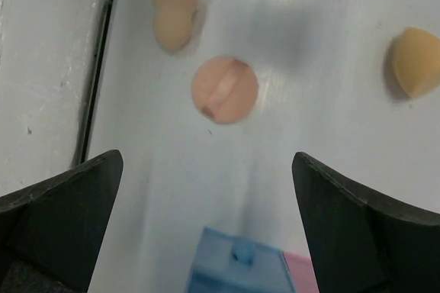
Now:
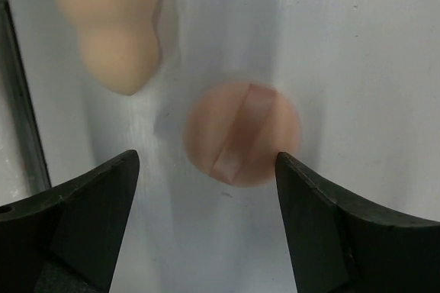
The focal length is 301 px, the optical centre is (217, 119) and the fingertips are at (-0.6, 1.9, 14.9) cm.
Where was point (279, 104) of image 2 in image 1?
[248, 71]
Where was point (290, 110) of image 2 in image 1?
[253, 76]
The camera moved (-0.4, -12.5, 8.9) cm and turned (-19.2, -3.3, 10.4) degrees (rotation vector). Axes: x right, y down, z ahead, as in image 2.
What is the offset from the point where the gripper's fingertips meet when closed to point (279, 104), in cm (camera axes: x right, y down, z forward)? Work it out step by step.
In image 1: (248, 71)
Lens distortion: small
Corrected for the turn = (248, 71) rotated by (19.2, 3.3, -10.4) degrees = (250, -51)
Disparity in y = -51 − 104 = -155 px
Pixels from centre = -51 − 119 = -170 px
Depth = (focal length × move down − pixels from centre × move ahead) / disparity = (301 × (-12.5) − (-170) × 8.9) / (-155) = (-3762.5 − (-1513)) / (-155) = -2249.5 / (-155) = 14.5 cm
Right of the camera = (x − centre x) × depth / focal length = (279 − 217) × 14.5 / 301 = 3.0 cm
Down from the camera = (y − centre y) × depth / focal length = (104 − 119) × 14.5 / 301 = -0.7 cm
Offset = (right, down, depth) − fingertips = (3.0, -0.7, 14.5) − (-0.6, 1.9, 14.9) = (3.6, -2.6, -0.4) cm
Is that point where the fingertips would close? no
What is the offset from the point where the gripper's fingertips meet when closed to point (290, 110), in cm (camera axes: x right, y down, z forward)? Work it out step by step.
In image 1: (253, 76)
Lens distortion: small
Corrected for the turn = (253, 76) rotated by (19.2, 3.3, -10.4) degrees = (257, -46)
Disparity in y = -46 − 110 = -156 px
Pixels from centre = -46 − 119 = -165 px
Depth = (focal length × move down − pixels from centre × move ahead) / disparity = (301 × (-12.5) − (-165) × 8.9) / (-156) = (-3762.5 − (-1468.5)) / (-156) = -2294 / (-156) = 14.7 cm
Right of the camera = (x − centre x) × depth / focal length = (290 − 217) × 14.7 / 301 = 3.6 cm
Down from the camera = (y − centre y) × depth / focal length = (110 − 119) × 14.7 / 301 = -0.4 cm
Offset = (right, down, depth) − fingertips = (3.6, -0.4, 14.7) − (-0.6, 1.9, 14.9) = (4.2, -2.3, -0.2) cm
Is that point where the fingertips would close? no
